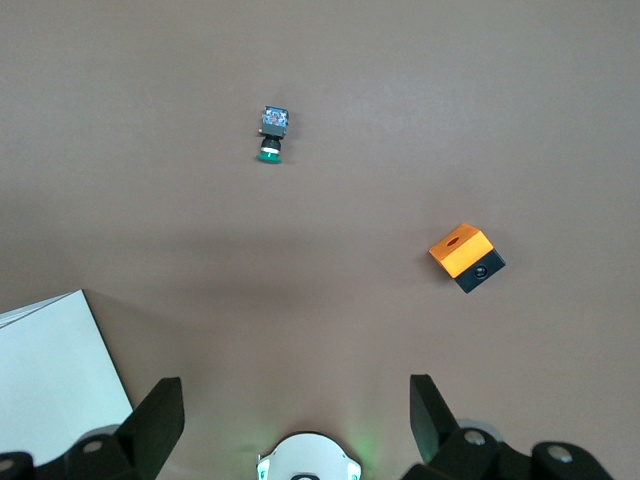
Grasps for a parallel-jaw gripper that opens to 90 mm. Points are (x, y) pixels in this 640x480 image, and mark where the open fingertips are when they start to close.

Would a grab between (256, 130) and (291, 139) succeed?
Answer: Yes

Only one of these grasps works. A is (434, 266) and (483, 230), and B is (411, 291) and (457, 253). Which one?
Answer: A

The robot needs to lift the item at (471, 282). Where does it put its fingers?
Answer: [[442, 277], [491, 239]]

